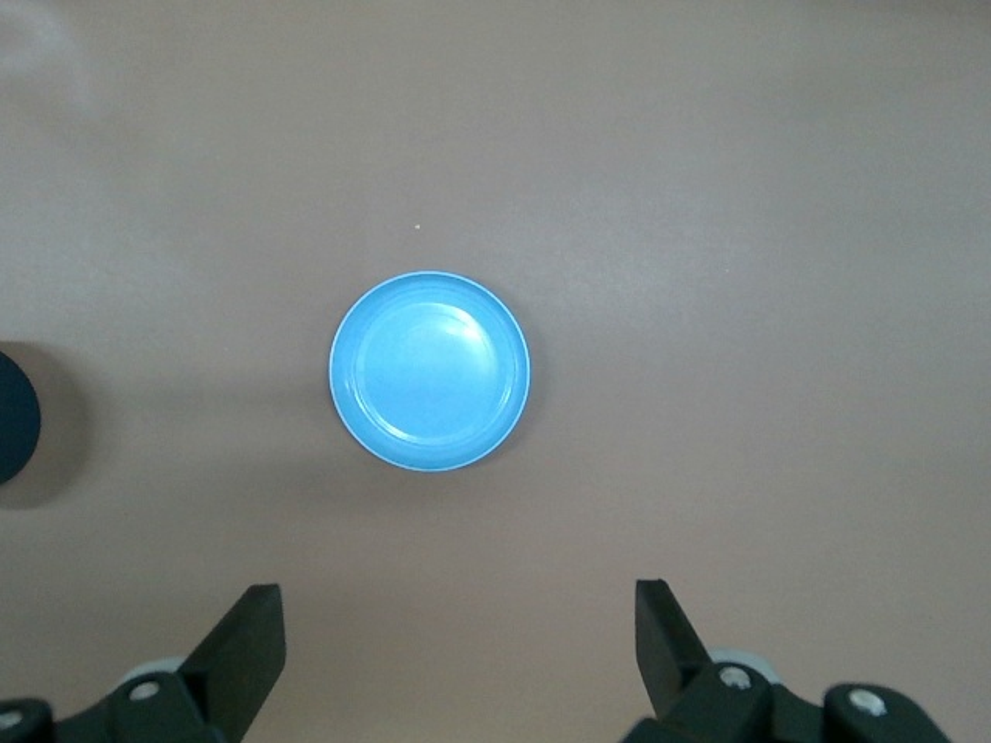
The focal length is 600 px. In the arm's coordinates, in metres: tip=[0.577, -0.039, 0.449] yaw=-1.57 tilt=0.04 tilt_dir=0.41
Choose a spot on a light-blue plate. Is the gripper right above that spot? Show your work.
Light-blue plate: pixel (428, 352)
Going straight down, the gripper lands at: (492, 400)
Error right in the picture ~ -0.063 m
Error up in the picture ~ 0.049 m
Picture right, in the arm's axes = (cos(yaw), sin(yaw)) = (cos(-1.57), sin(-1.57)) = (0.001, -1.000)
Picture up, in the arm's axes = (-sin(yaw), cos(yaw)) = (1.000, 0.001)
Move = error right * picture right + error up * picture up = -0.063 * (0.001, -1.000) + 0.049 * (1.000, 0.001) = (0.049, 0.063) m
Goal = tip + move = (0.577, -0.039) + (0.049, 0.063) = (0.626, 0.024) m
Length of the move = sqrt(0.049**2 + 0.063**2) = 0.080 m
Lined up (within 0.02 m)? 0.080 >= 0.02, so no
